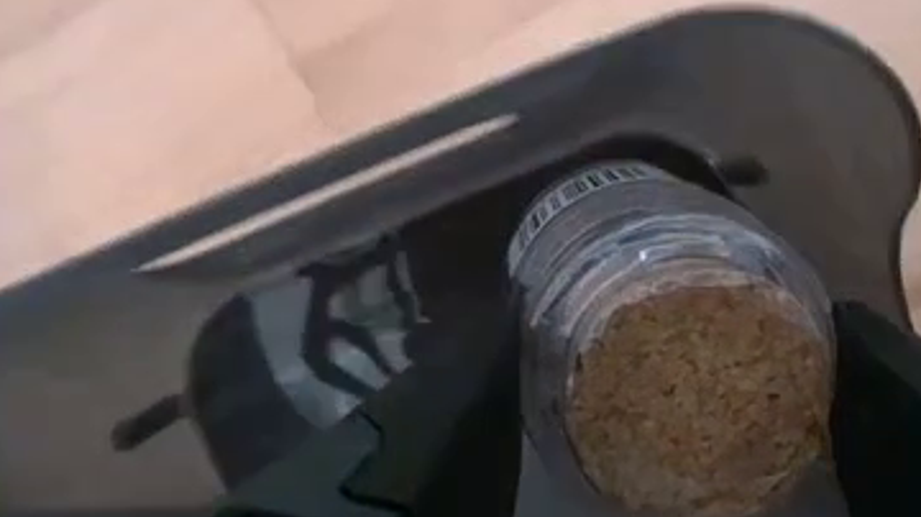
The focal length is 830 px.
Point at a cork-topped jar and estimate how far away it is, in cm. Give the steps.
Pixel: (679, 362)
Opposite edges: (526, 356), (829, 327)
Size in the image = sqrt((829 - 526)^2 + (356 - 327)^2) = 304 px
Physical size: about 3.4 cm
Depth = focal length * physical size / size in the image = 830 * 3.4 / 304 = 9.3 cm
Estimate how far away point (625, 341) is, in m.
0.090
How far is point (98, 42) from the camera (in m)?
0.166
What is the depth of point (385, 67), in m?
0.169
